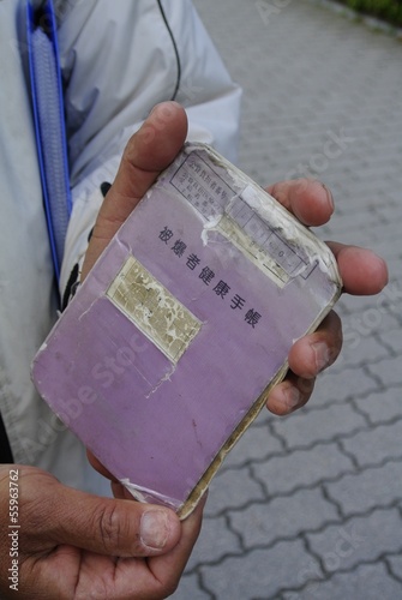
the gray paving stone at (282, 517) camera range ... 88.7 inches
